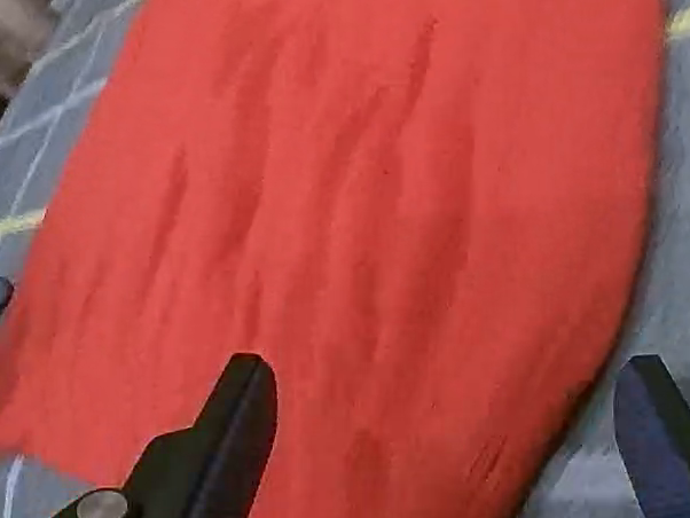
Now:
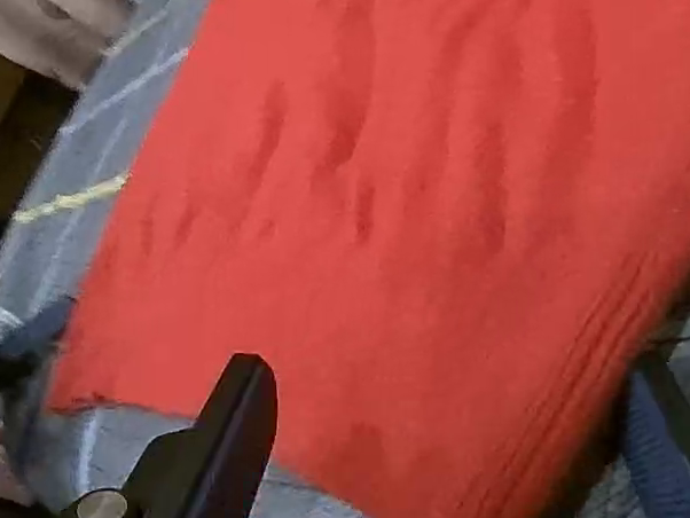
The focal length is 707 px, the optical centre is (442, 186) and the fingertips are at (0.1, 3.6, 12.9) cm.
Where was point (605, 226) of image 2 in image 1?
[474, 368]
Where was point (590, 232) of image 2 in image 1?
[456, 374]
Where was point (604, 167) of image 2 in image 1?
[473, 305]
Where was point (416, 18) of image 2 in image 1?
[311, 103]
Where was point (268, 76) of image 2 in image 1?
[176, 134]
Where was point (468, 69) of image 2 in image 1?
[354, 172]
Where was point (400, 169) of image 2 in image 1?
[288, 271]
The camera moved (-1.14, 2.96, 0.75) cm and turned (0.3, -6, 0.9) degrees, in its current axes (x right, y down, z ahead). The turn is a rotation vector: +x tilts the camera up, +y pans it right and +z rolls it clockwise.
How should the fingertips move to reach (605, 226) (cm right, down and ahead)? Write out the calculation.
In image 1: (474, 368)
Lens distortion: small
Without the rotation = (474, 368) rotated by (-0.3, 6, -0.9) degrees = (552, 373)
Parallax in y = 373 - 226 = 147 px
Pixels from centre = 373 - 186 = 187 px
Depth = (focal length × move down - pixels from centre × move ahead) / parallax = (707 × 2.96 - 187 × 0.75) / 147 = (2092.72 - 140.25) / 147 = 1952.47 / 147 = 13.3 cm
Right of the camera = (x - centre x) × depth / focal length = (605 - 442) × 13.3 / 707 = 3.1 cm
Down from the camera = (y - centre y) × depth / focal length = (226 - 186) × 13.3 / 707 = 0.8 cm
From the fingertips = (right, down, depth) - fingertips = (3.1, 0.8, 13.3) - (0.1, 3.6, 12.9) = (3.0, -2.8, 0.4) cm
Between the fingers? no
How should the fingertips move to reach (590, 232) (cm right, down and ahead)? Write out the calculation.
In image 1: (456, 374)
Lens distortion: small
Without the rotation = (456, 374) rotated by (-0.3, 6, -0.9) degrees = (534, 379)
Parallax in y = 379 - 232 = 147 px
Pixels from centre = 379 - 186 = 193 px
Depth = (focal length × move down - pixels from centre × move ahead) / parallax = (707 × 2.96 - 193 × 0.75) / 147 = (2092.72 - 144.75) / 147 = 1947.97 / 147 = 13.3 cm
Right of the camera = (x - centre x) × depth / focal length = (590 - 442) × 13.3 / 707 = 2.8 cm
Down from the camera = (y - centre y) × depth / focal length = (232 - 186) × 13.3 / 707 = 0.9 cm
From the fingertips = (right, down, depth) - fingertips = (2.8, 0.9, 13.3) - (0.1, 3.6, 12.9) = (2.7, -2.7, 0.4) cm
Between the fingers? no
